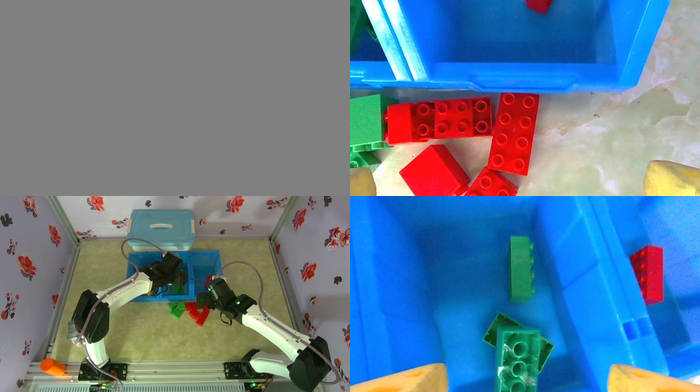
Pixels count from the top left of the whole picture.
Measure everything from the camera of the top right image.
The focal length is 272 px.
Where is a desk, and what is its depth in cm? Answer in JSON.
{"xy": [613, 134], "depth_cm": 22.4}
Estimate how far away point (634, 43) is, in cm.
15.5
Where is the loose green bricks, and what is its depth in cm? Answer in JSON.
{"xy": [362, 120], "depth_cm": 21.6}
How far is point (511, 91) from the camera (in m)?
0.215
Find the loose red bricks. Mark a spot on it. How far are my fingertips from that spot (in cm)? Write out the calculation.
Where the fingertips would meet: at (508, 178), depth ≈ 9.3 cm
Loose red bricks: at (514, 133), depth ≈ 21.2 cm
Ahead = object depth - fingertip depth = 21.2 - 9.3 = 11.9 cm
Right of the fingertips ≈ 0.7 cm
Down from the fingertips ≈ 1.1 cm
Distance = √(ahead² + right² + down²) = √(11.9² + 0.7² + 1.1²) = 12.0 cm
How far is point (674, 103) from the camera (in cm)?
22.4
